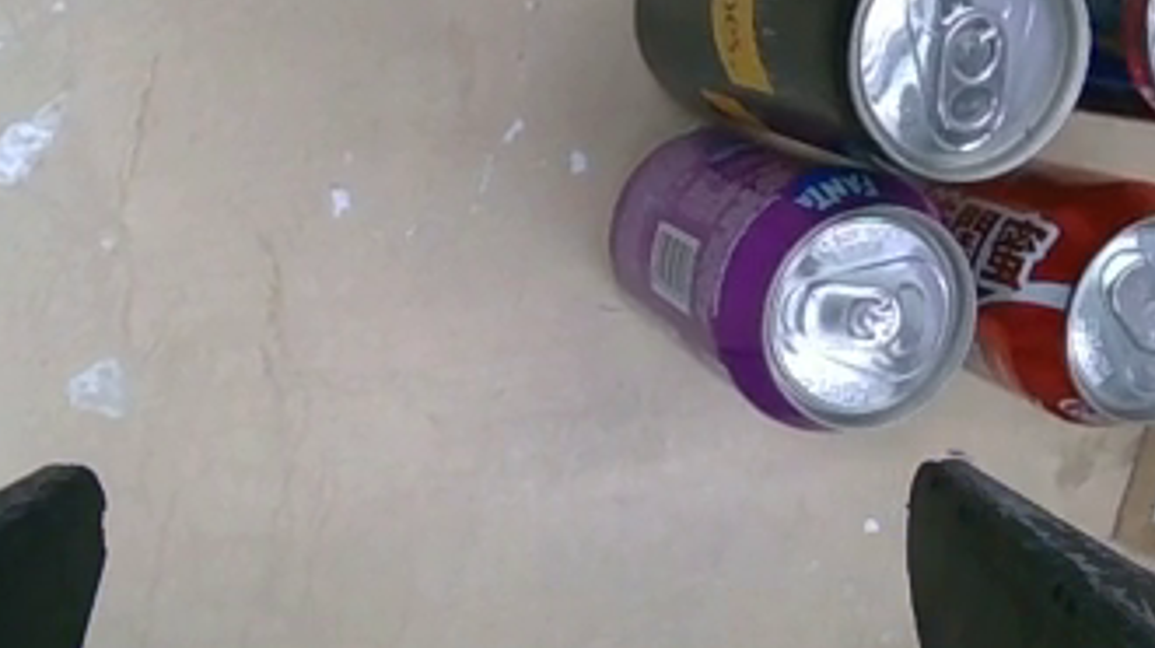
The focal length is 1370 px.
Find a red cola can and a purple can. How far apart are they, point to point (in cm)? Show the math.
Red cola can: at (1107, 288), depth ~ 33.2 cm
Purple can: at (806, 271), depth ~ 31.1 cm
Difference across the image ~ 7.8 cm
Depth difference = 33.2 - 31.1 = 2.1 cm
Total distance = sqrt(difference across the image**2 + depth difference**2) = sqrt(7.8**2 + 2.1**2) = 8.1 cm
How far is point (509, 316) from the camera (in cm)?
41.1
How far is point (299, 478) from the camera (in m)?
0.40
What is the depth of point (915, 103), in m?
0.27
